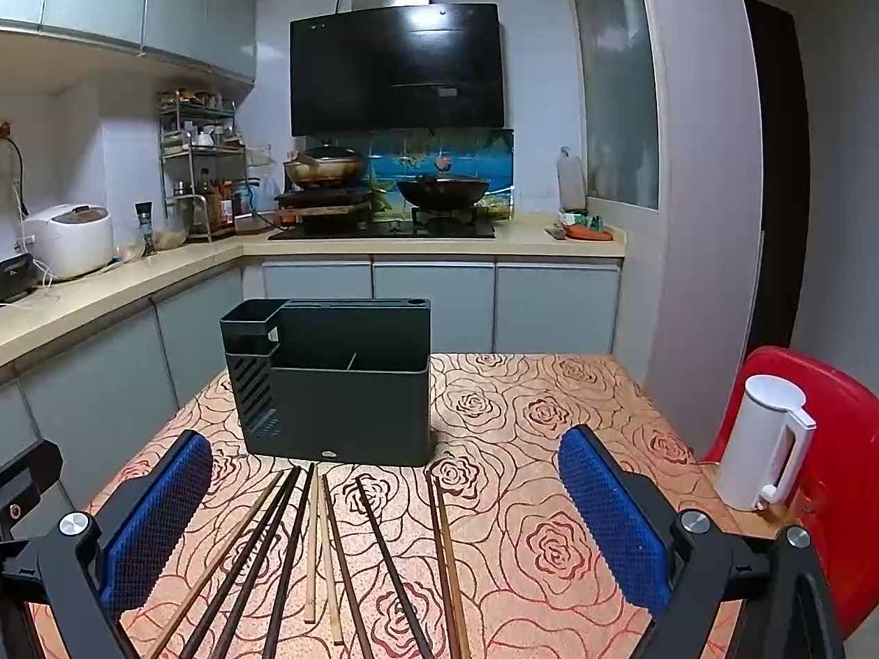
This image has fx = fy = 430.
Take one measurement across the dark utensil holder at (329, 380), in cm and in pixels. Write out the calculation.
Real size ≈ 17.2 cm
Opposite edges: (325, 300), (326, 459)
Apparent size = √((326 − 325)² + (459 − 300)²) = 159 px
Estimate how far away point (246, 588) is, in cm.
27.5
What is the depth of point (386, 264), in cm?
126.7
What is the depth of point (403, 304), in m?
0.436
